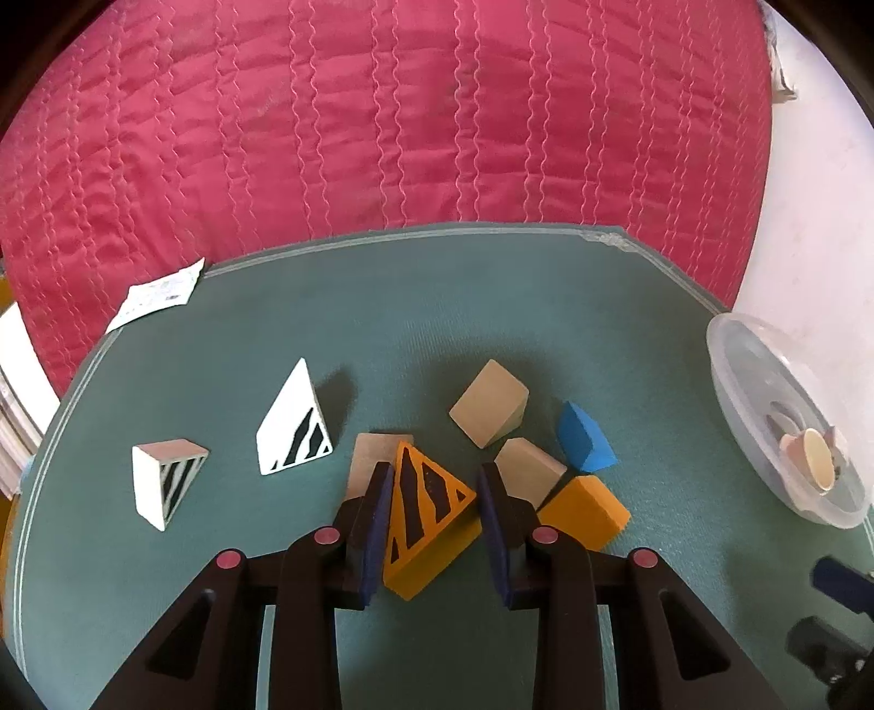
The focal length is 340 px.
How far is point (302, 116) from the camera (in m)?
0.288
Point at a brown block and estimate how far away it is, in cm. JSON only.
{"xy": [490, 408], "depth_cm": 17.2}
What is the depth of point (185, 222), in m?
0.322
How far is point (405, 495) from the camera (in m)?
0.115
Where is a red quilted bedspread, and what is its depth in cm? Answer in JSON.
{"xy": [383, 131], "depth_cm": 32.7}
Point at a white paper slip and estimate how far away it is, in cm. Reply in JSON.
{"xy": [168, 291], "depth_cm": 31.1}
